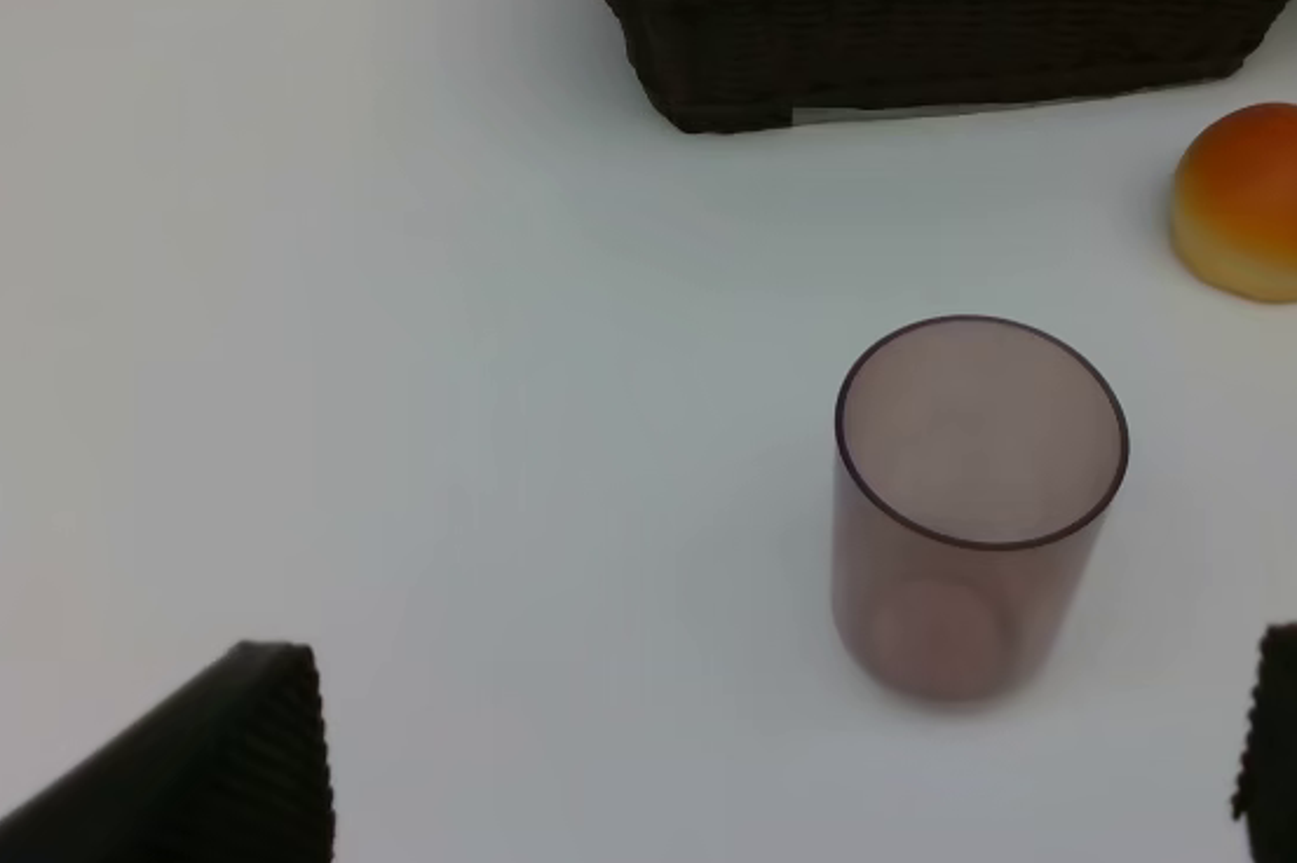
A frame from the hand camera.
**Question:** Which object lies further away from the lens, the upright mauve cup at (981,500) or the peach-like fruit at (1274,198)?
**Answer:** the peach-like fruit

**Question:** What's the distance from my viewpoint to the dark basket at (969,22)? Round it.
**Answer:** 50 cm

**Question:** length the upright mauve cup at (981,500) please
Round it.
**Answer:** 10 cm

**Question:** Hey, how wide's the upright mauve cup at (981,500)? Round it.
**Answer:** 6 cm

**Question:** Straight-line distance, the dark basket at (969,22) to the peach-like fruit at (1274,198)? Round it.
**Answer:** 12 cm

